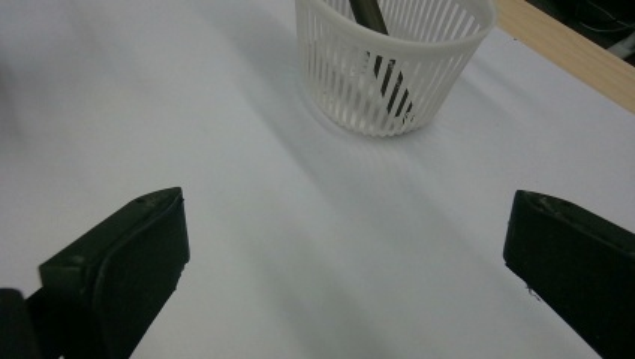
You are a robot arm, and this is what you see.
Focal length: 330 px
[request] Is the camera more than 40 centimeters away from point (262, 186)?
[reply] no
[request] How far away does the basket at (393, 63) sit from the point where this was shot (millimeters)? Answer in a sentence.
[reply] The range from the camera to the basket at (393, 63) is 198 millimeters.
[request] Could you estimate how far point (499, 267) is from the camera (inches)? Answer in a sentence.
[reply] Point (499, 267) is at a depth of 8.2 inches.
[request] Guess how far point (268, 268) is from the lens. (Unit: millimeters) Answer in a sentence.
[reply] In this image, the depth of point (268, 268) is roughly 204 millimeters.
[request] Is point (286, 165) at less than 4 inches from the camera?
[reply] no
